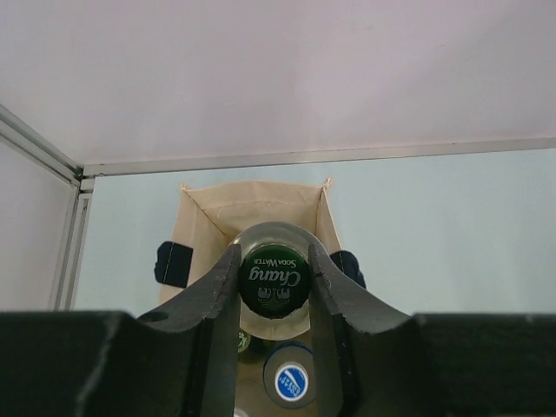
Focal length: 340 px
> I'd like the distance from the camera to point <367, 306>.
8.1 centimetres or so.
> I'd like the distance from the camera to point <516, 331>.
3.3 centimetres or so.
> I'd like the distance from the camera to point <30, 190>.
55.3 centimetres or so.
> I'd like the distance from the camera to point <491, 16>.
36.3 centimetres or so.
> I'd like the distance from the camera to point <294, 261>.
12.4 centimetres or so.
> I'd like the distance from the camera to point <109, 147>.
58.3 centimetres or so.
